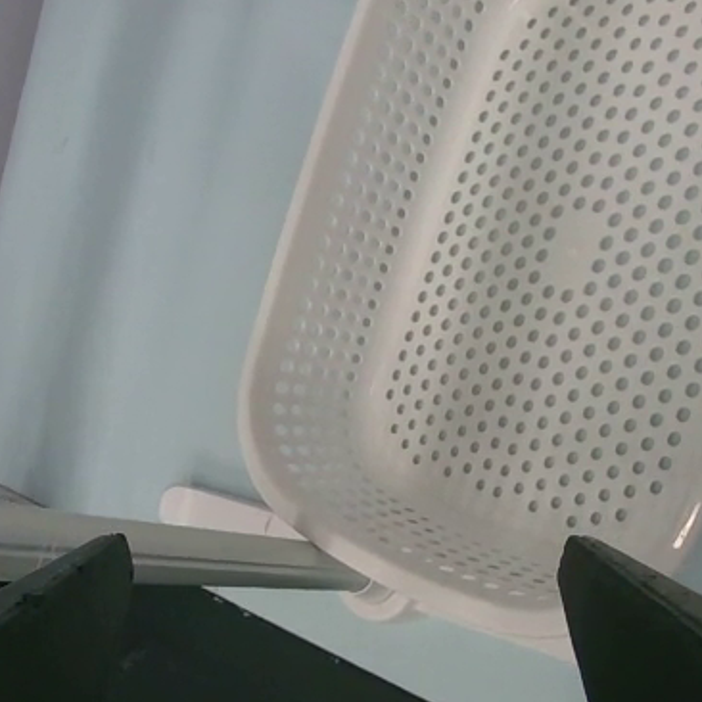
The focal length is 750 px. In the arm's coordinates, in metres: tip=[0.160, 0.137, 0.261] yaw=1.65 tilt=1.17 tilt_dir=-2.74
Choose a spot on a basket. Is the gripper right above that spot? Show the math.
Basket: at (564, 198)
Spot straight below the gripper: (672, 560)
Gap right in the image ≈ -0.037 m
Gap up in the image ≈ 0.189 m
Image right, in the arm's axes = (cos(yaw), sin(yaw)) = (cos(1.65), sin(1.65)) = (-0.079, 0.997)
Image up, in the arm's axes = (-sin(yaw), cos(yaw)) = (-0.997, -0.079)
Move = gap right * image right + gap up * image up = -0.037 * (-0.079, 0.997) + 0.189 * (-0.997, -0.079) = (-0.186, -0.052) m
Goal = tip + move = (0.160, 0.137) + (-0.186, -0.052) = (-0.026, 0.085) m
Length of the move = sqrt((-0.186)^2 + (-0.052)^2) = 0.193 m
Lined up (within 0.02 m)? 0.193 >= 0.02, so no
